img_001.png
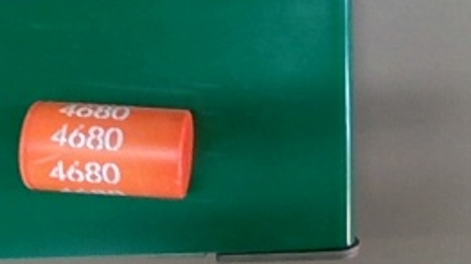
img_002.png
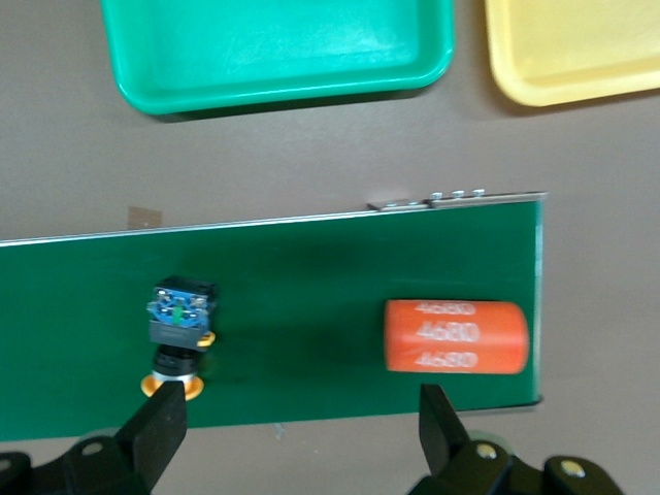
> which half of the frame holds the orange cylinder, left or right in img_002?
Right.
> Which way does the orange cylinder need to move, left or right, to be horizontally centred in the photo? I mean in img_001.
Right.
